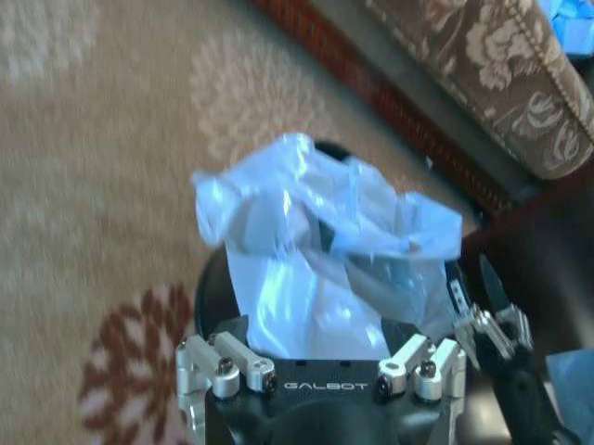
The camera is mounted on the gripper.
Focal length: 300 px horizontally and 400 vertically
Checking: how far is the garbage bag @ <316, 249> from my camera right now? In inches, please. 13.8 in.
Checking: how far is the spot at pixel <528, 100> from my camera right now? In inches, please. 31.9 in.
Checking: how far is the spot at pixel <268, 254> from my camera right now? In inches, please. 13.5 in.
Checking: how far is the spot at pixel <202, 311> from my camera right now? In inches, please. 18.9 in.
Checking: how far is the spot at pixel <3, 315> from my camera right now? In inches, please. 14.1 in.
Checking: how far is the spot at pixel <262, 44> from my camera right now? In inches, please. 32.8 in.
